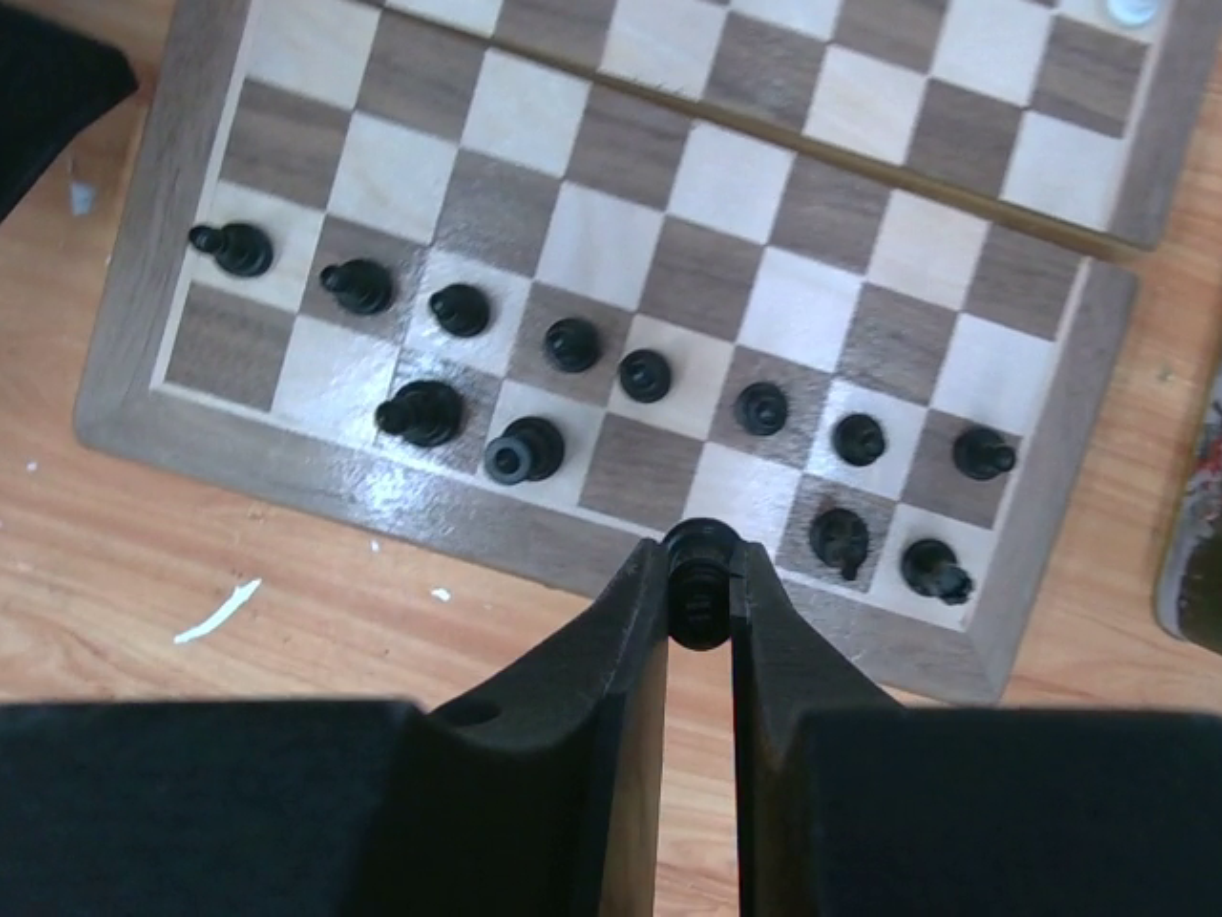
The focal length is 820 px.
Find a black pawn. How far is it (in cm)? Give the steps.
Pixel: (235, 243)
Opposite edges: (190, 241), (271, 254)
Size in the image = √((271 - 190)² + (254 - 241)²) = 82 px
True size ≈ 2.2 cm
Depth = focal length × true size / size in the image = 820 × 2.2 / 82 = 22.0 cm
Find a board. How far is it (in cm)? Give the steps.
Pixel: (354, 128)
Opposite edges: (130, 193), (1072, 481)
Size in the image = √((1072 - 130)² + (481 - 193)²) = 985 px
True size ≈ 28.7 cm
Depth = focal length × true size / size in the image = 820 × 28.7 / 985 = 23.9 cm
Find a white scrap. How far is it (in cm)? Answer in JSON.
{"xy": [212, 621], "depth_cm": 26.5}
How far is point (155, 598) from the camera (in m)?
0.263
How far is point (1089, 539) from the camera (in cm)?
28.0
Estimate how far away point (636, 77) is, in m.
0.233
